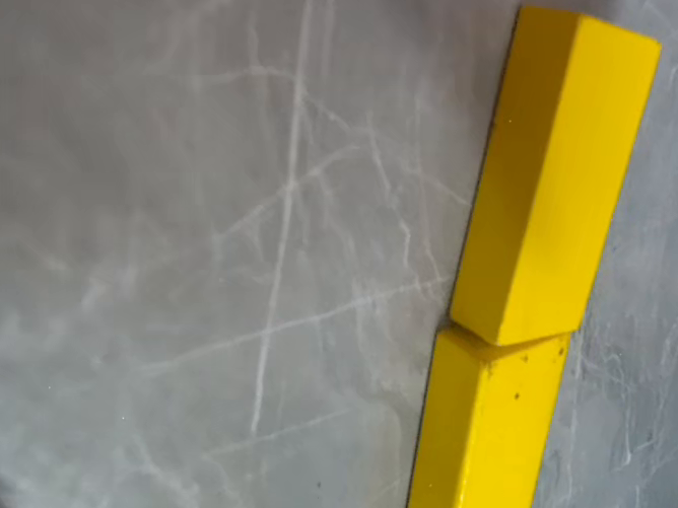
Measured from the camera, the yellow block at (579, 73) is 12.2 cm away.
